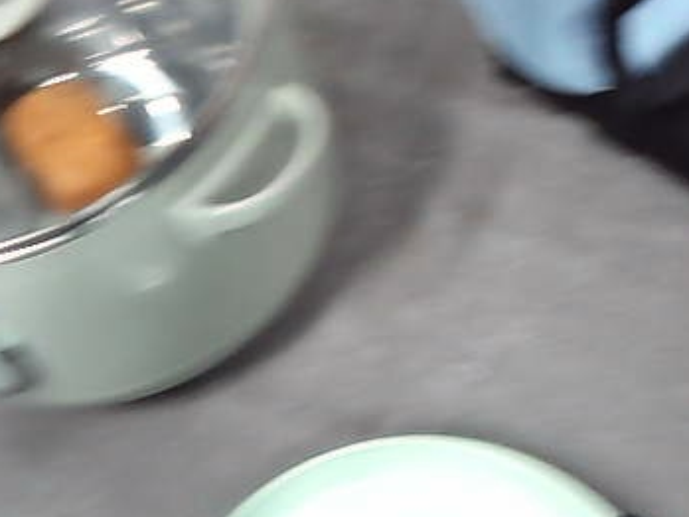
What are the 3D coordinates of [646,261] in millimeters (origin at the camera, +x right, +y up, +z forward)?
(140, -2, 428)

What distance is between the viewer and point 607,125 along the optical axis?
0.470 m

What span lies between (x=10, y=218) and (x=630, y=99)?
327mm

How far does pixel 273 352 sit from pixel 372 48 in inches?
8.47

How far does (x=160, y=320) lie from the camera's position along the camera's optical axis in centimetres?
37.7

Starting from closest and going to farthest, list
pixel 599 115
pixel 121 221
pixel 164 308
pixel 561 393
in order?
pixel 121 221 < pixel 164 308 < pixel 561 393 < pixel 599 115

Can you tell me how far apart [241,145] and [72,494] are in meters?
0.193

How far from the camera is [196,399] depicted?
0.436 meters

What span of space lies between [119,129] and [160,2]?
0.280ft

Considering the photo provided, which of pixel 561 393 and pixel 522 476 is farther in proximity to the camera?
pixel 561 393

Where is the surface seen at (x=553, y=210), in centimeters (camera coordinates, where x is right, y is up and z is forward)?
(10.4, 2.4, 45.7)

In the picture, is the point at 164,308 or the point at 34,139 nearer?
the point at 164,308

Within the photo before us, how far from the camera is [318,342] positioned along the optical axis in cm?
44.0

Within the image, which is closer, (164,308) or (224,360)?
(164,308)

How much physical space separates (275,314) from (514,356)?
0.122 m

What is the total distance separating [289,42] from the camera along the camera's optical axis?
39.2 cm

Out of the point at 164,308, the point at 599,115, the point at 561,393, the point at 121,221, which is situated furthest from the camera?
the point at 599,115

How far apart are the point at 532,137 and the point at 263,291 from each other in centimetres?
17.8

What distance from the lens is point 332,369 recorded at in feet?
1.407

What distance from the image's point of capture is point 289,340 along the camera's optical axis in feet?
1.458

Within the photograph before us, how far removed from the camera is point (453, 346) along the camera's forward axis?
42.3 cm

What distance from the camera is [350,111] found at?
53.0 centimetres

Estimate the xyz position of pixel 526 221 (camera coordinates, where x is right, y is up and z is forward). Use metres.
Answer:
(0.091, 0.018, 0.457)
